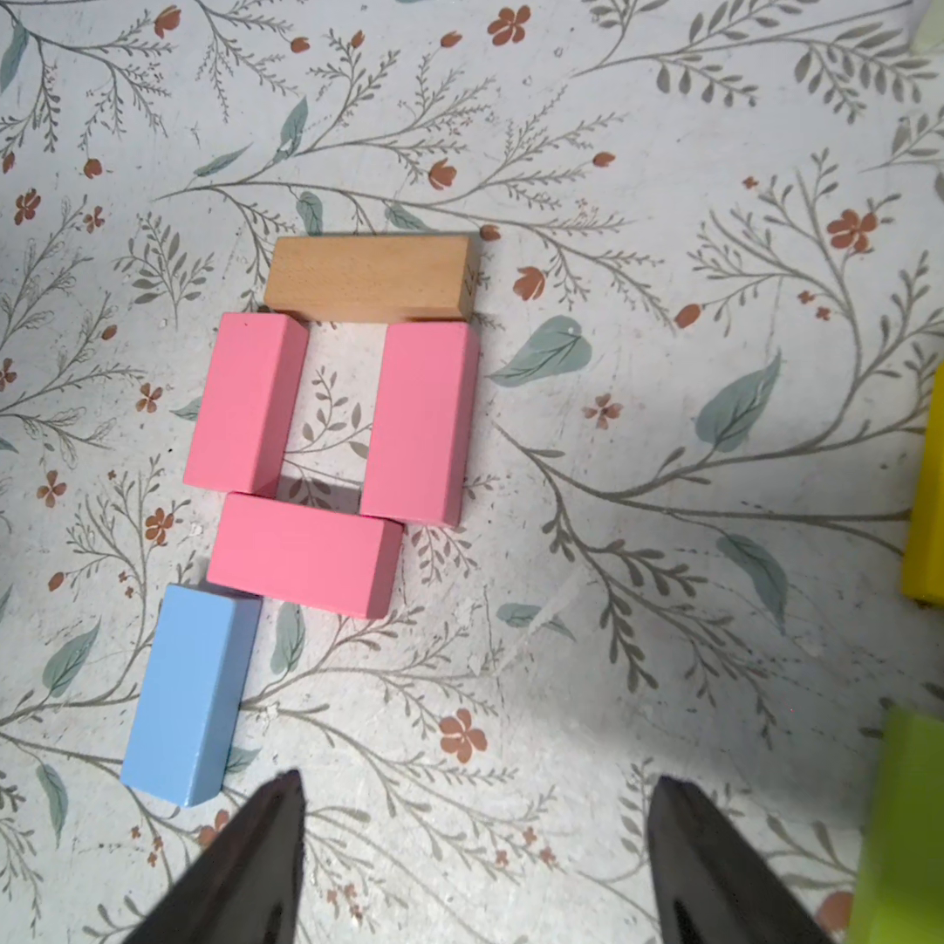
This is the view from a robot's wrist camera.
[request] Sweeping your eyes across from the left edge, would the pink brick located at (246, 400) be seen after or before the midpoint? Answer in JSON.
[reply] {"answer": "before"}
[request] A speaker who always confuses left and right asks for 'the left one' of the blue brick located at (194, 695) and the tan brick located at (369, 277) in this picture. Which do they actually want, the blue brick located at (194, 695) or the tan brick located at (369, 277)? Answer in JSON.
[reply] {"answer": "the tan brick"}
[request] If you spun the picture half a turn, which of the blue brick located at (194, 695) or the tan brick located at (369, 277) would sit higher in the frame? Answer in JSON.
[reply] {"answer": "the blue brick"}
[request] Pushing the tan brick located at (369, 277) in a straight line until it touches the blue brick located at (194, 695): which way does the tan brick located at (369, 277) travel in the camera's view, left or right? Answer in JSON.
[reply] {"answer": "left"}
